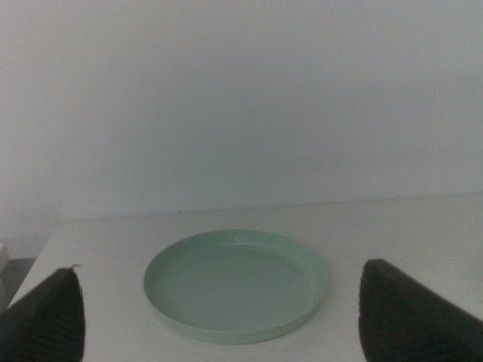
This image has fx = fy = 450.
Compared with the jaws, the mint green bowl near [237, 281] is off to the right.
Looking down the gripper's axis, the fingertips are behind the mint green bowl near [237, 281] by 30 centimeters.
